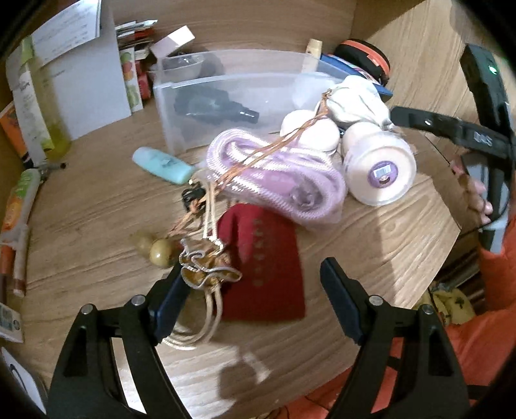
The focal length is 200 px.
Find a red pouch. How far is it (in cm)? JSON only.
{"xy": [258, 238], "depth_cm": 11.8}
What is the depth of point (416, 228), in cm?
15.4
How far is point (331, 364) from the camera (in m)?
0.09
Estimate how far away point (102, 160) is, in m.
0.18
